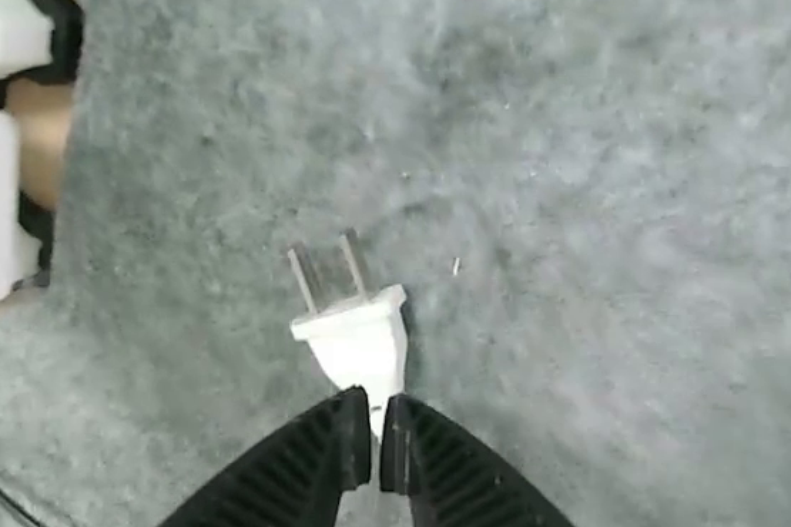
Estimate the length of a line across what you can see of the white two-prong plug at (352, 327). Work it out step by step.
Physical size ≈ 2.5 cm
Edges: (316, 359), (401, 287)
Size in the image = √((401 − 316)² + (359 − 287)²) = 111 px
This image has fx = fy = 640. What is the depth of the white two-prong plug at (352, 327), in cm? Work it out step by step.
Distance = focal length × physical size / size in the image = 640 × 2.5 / 111 = 14.4 cm
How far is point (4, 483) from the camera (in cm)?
20.6
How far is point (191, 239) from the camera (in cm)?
15.4
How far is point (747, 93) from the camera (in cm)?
11.1
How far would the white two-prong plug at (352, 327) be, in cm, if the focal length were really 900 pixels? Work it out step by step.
Distance = focal length × physical size / size in the image = 900 × 2.5 / 111 = 20.3 cm
